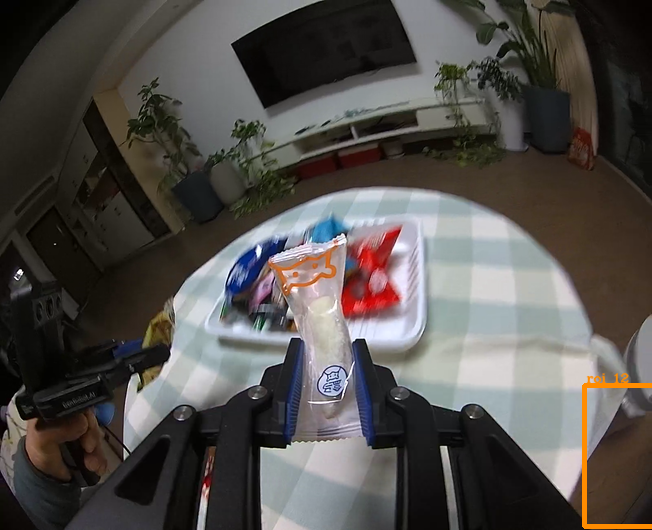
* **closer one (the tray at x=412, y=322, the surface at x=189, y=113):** tray at x=412, y=322
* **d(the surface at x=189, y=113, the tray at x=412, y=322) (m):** 2.69
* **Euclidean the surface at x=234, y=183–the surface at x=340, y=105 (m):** 1.15
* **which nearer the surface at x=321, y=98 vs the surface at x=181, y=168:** surface at x=321, y=98
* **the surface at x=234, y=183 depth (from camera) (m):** 2.04
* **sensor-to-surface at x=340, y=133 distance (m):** 1.75
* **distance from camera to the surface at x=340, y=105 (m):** 1.64
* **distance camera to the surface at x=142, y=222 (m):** 2.56
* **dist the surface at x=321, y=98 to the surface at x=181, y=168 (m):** 1.53
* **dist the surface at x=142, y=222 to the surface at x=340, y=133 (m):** 2.71
